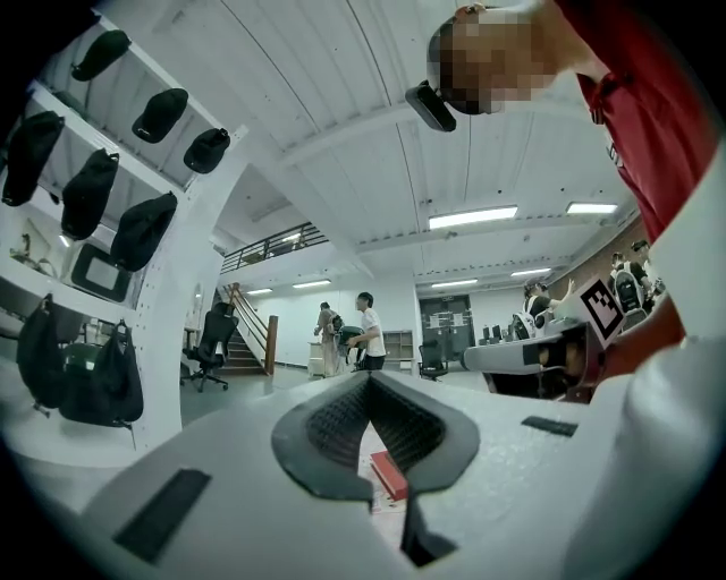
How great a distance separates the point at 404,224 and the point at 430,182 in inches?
34.61

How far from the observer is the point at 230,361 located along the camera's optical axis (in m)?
2.687

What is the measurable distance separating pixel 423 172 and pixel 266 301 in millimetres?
5313

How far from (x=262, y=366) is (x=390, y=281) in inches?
139.99

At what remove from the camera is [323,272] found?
14.550 ft

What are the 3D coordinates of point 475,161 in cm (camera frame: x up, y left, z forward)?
(149.7, -130.8, 152.9)

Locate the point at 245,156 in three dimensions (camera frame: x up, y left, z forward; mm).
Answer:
(1071, 962, 1020)

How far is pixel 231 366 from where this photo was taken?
101.80 inches

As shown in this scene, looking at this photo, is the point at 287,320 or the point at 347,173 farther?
the point at 287,320

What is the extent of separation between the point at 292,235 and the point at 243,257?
2.102 m

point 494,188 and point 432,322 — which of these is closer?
point 494,188

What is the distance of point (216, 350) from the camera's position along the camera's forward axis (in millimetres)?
1705

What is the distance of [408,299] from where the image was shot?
3.979 metres

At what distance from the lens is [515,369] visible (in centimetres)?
11.3

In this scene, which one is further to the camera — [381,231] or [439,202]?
[381,231]

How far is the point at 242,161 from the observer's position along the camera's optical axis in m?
0.994

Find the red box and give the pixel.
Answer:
(390, 474)

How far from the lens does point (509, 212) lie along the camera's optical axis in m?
1.707
